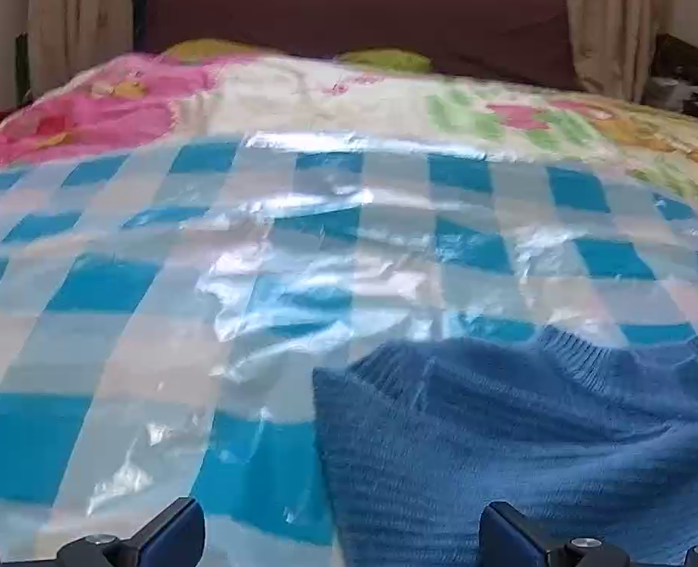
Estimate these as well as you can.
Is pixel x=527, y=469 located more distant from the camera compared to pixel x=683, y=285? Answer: Nope.
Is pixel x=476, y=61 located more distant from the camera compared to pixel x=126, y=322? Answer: Yep.
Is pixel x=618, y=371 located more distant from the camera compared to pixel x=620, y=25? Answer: Nope.
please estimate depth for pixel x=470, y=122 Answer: Around 741 millimeters.
